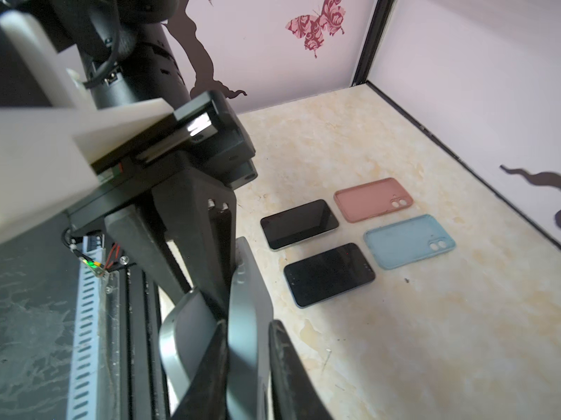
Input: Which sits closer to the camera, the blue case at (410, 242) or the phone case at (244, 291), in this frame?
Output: The phone case is closer.
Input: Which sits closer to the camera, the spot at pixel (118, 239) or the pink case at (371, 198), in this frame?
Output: The spot at pixel (118, 239) is closer.
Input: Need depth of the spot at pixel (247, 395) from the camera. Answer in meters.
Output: The spot at pixel (247, 395) sits about 0.074 meters away.
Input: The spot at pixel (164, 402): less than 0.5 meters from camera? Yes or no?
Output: Yes
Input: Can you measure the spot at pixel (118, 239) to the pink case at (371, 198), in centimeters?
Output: Straight line: 50.2 centimeters.
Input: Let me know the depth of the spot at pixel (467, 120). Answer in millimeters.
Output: It's about 613 millimeters away.
